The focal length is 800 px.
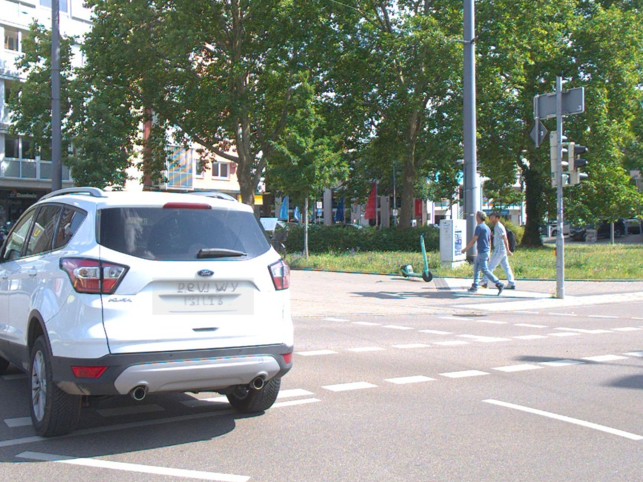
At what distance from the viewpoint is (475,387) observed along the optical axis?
727 cm

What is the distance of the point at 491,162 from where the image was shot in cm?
4843

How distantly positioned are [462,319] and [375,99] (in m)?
31.9

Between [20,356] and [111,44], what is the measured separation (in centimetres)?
3011

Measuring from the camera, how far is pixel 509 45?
33.1m

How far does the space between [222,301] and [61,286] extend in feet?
3.59

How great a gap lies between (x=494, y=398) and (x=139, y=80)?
37324 mm

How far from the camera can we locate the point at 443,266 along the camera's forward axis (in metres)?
21.8

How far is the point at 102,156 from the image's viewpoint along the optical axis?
1158 inches

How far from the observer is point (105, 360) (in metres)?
4.73

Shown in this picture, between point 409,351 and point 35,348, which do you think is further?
point 409,351

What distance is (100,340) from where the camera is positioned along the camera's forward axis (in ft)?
15.5

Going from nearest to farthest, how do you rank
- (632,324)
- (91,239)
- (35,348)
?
(91,239)
(35,348)
(632,324)

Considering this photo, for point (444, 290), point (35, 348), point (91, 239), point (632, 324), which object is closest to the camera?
point (91, 239)

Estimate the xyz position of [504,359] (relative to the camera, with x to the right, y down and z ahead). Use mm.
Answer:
(1999, 1233, 8891)

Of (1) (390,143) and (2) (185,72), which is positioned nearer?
(1) (390,143)

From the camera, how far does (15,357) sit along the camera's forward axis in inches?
266

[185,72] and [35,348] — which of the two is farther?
[185,72]

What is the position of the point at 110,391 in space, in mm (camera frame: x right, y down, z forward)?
(-1255, 853, 4684)

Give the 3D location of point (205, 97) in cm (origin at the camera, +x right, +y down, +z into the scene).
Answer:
(-496, -587, 3382)

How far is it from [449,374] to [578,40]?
3357 cm

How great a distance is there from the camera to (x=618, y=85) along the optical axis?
37944mm

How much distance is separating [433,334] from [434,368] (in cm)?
272
